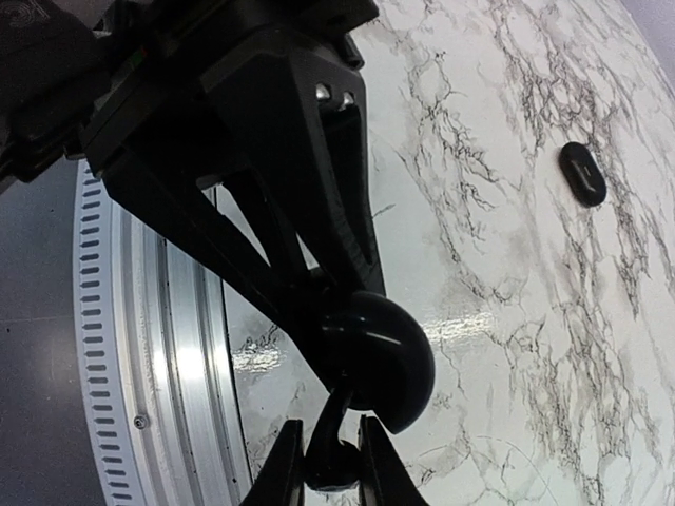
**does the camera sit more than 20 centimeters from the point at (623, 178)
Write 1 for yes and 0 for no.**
1

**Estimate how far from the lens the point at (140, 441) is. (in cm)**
22.2 centimeters

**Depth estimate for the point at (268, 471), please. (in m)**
0.067 meters

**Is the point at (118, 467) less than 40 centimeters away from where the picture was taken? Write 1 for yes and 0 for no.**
1

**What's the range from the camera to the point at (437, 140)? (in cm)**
29.4 centimeters

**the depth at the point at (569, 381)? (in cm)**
25.8 centimeters

